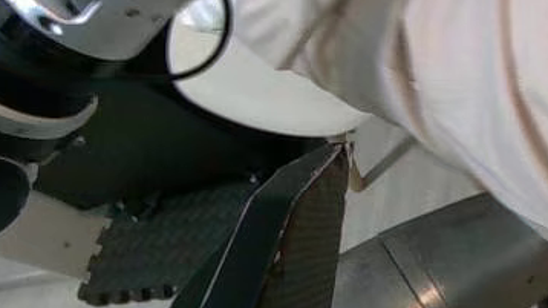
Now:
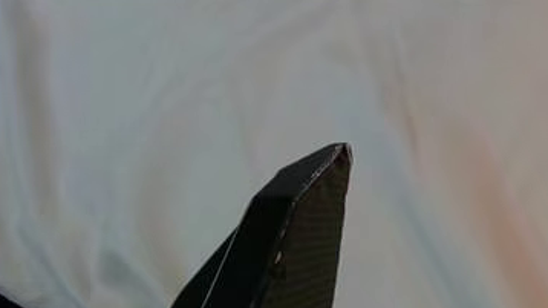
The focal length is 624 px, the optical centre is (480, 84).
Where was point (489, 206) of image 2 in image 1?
out of view
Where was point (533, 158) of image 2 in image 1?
out of view
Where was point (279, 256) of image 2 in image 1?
on the gripper
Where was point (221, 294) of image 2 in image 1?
on the gripper
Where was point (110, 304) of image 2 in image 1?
out of view
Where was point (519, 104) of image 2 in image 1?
out of view
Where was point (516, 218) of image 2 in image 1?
out of view
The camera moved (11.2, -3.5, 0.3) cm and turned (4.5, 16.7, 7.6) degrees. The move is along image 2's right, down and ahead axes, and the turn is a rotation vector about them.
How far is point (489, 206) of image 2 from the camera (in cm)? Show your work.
In image 1: out of view, so can't triangulate
Depth ≈ 19.4 cm
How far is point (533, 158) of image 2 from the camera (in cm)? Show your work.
In image 1: out of view, so can't triangulate
Depth ≈ 19.9 cm
